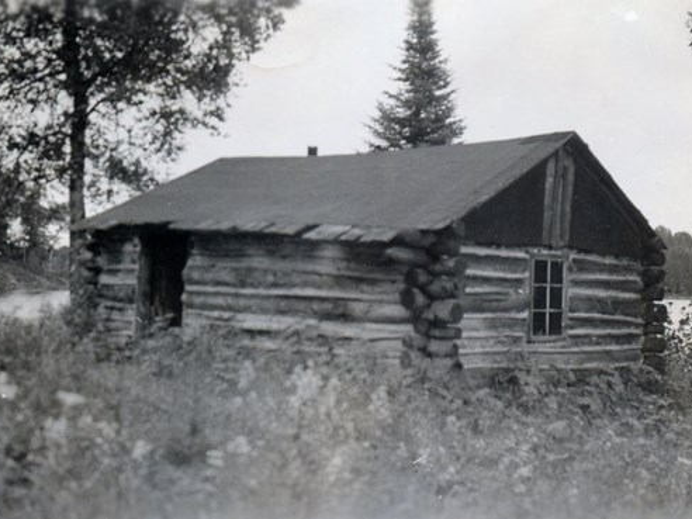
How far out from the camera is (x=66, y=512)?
16.2 feet

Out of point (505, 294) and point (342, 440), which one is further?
point (505, 294)

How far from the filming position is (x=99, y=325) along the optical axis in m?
12.6

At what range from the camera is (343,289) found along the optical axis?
992 cm

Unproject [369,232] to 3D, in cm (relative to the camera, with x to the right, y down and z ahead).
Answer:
(28, -32, 918)

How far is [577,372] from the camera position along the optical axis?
470 inches

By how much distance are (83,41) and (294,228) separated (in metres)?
6.92

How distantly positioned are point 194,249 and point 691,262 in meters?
12.5

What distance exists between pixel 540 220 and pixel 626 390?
3.25m

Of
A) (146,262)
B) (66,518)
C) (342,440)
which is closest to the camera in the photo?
(66,518)

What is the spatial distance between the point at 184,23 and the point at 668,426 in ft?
36.2

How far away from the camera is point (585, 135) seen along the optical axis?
12.8 m

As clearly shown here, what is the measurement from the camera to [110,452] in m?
5.42

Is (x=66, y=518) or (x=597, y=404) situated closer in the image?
(x=66, y=518)

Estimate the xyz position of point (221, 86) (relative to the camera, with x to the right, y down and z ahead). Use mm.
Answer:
(-2548, -3541, 15544)

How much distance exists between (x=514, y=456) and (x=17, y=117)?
12.1 m

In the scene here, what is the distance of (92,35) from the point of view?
13.8 metres

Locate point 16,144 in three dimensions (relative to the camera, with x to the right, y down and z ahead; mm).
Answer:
(-6626, -2317, 15263)

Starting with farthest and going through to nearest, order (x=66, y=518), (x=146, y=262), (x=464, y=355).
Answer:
(x=146, y=262) > (x=464, y=355) > (x=66, y=518)

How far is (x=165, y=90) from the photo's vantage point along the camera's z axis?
1598 centimetres

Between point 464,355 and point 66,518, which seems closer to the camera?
point 66,518

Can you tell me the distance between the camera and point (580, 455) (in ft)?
23.6

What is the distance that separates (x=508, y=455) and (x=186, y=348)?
4.78m
